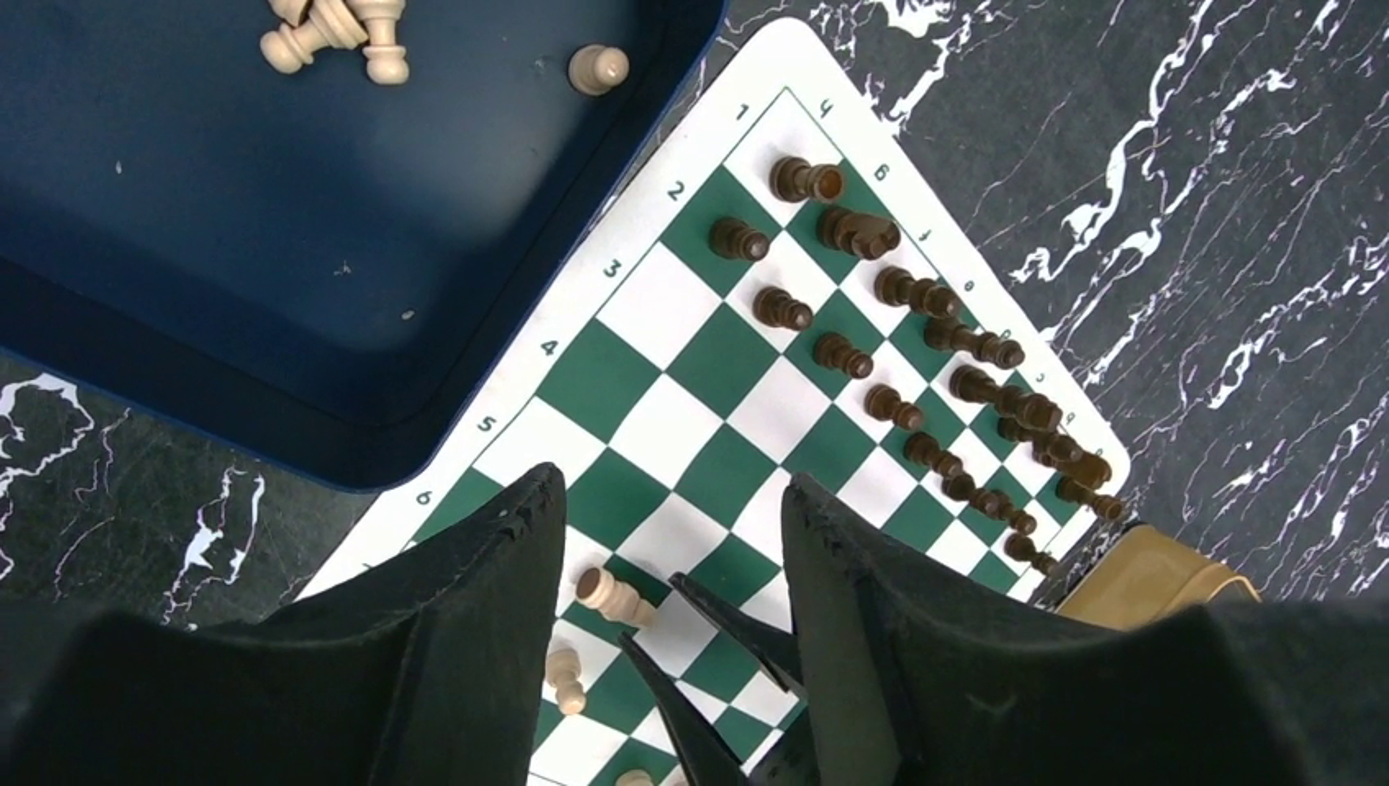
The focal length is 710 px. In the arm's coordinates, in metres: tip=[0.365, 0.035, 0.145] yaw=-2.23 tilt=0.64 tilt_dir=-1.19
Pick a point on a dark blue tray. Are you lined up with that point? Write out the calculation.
Dark blue tray: pixel (215, 180)
Going straight down, the gripper lands at: (551, 341)
Error right in the picture: about -0.098 m
Error up in the picture: about 0.058 m
Picture right, in the arm's axes = (cos(yaw), sin(yaw)) = (cos(-2.23), sin(-2.23)) = (-0.612, -0.790)
Picture up, in the arm's axes = (-sin(yaw), cos(yaw)) = (0.790, -0.612)
Move = error right * picture right + error up * picture up = -0.098 * (-0.612, -0.790) + 0.058 * (0.790, -0.612) = (0.106, 0.042) m
Target = tip + move = (0.365, 0.035) + (0.106, 0.042) = (0.471, 0.077) m
Length of the move = sqrt(0.106^2 + 0.042^2) = 0.114 m
Lined up (within 0.02 m)? 0.114 >= 0.02, so no
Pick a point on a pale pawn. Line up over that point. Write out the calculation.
Pale pawn: pixel (610, 596)
Going straight down, the gripper lands at: (551, 341)
Error right in the picture: about 0.016 m
Error up in the picture: about -0.110 m
Picture right, in the arm's axes = (cos(yaw), sin(yaw)) = (cos(-2.23), sin(-2.23)) = (-0.612, -0.790)
Picture up, in the arm's axes = (-sin(yaw), cos(yaw)) = (0.790, -0.612)
Move = error right * picture right + error up * picture up = 0.016 * (-0.612, -0.790) + (-0.110) * (0.790, -0.612) = (-0.097, 0.055) m
Target = tip + move = (0.365, 0.035) + (-0.097, 0.055) = (0.268, 0.090) m
Length of the move = sqrt((-0.097)^2 + 0.055^2) = 0.112 m
Lined up before moving (within 0.02 m)? 0.112 >= 0.02, so no
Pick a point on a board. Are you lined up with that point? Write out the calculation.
Board: pixel (677, 402)
Going straight down, the gripper lands at: (551, 341)
Error right in the picture: about 0.050 m
Error up in the picture: about -0.030 m
Picture right, in the arm's axes = (cos(yaw), sin(yaw)) = (cos(-2.23), sin(-2.23)) = (-0.612, -0.790)
Picture up, in the arm's axes = (-sin(yaw), cos(yaw)) = (0.790, -0.612)
Move = error right * picture right + error up * picture up = 0.050 * (-0.612, -0.790) + (-0.030) * (0.790, -0.612) = (-0.054, -0.021) m
Target = tip + move = (0.365, 0.035) + (-0.054, -0.021) = (0.311, 0.014) m
Length of the move = sqrt((-0.054)^2 + (-0.021)^2) = 0.058 m
Lined up (within 0.02 m)? 0.058 >= 0.02, so no
